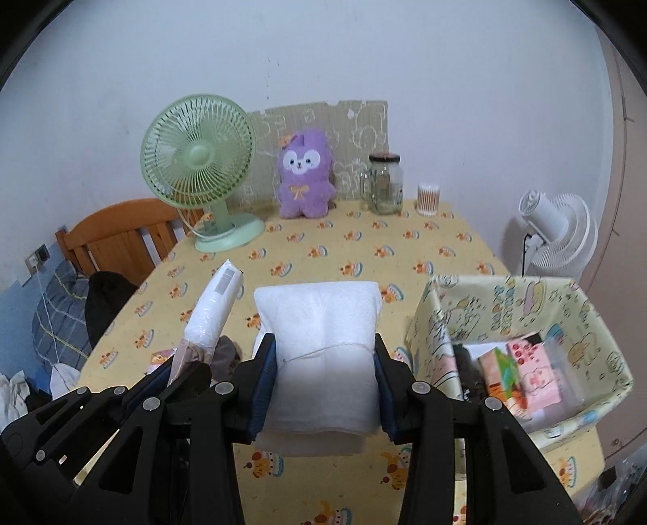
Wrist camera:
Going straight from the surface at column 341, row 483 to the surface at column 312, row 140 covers 64.0 centimeters.
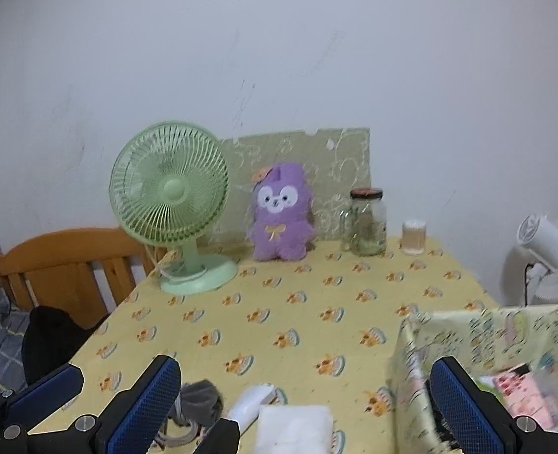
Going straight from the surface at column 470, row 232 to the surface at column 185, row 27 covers 94.8 centimeters.
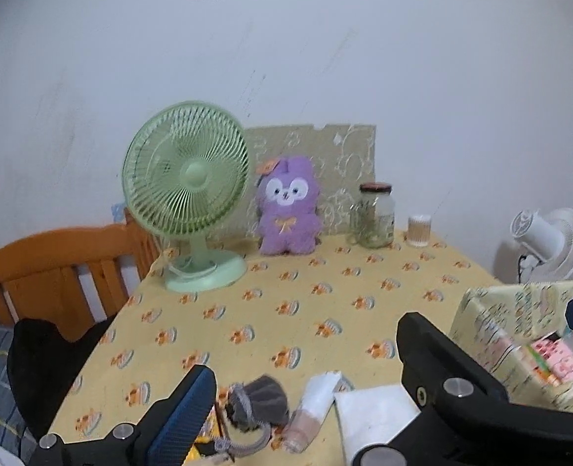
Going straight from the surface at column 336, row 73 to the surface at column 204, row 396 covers 73.7 centimeters.
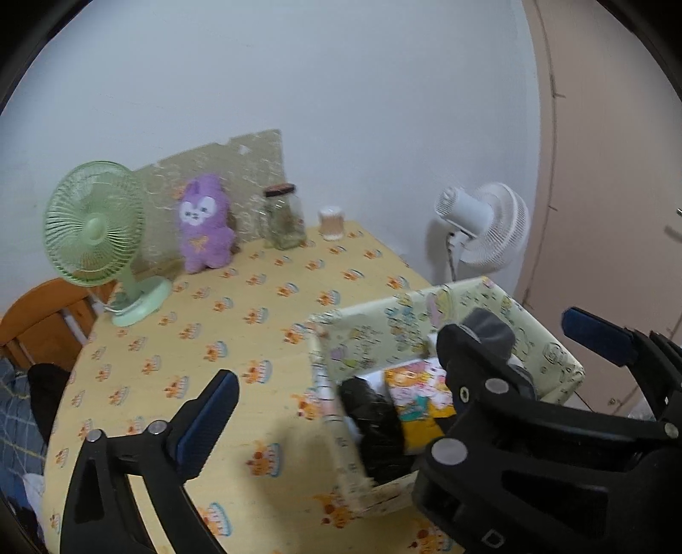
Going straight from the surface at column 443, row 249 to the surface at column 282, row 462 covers 88.8 centimeters.
